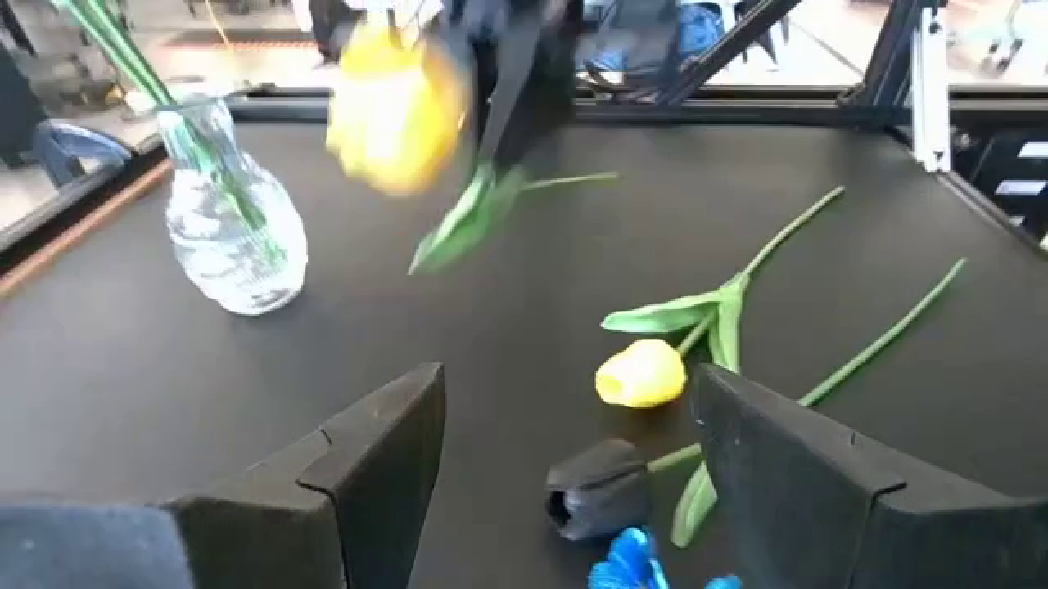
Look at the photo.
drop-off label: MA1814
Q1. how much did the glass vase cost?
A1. i can't tell the price of the vase from a photo.

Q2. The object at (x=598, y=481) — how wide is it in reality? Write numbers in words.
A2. Four centimetres.

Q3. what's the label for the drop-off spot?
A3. the drop-off label is MA1814.

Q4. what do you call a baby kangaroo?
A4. a joey

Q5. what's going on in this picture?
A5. a gripper is over a dark table with artificial-looking yellow and dark tulips lying on it, a clear vase with green stems off to the left, and a blurry yellow flower up near the top.

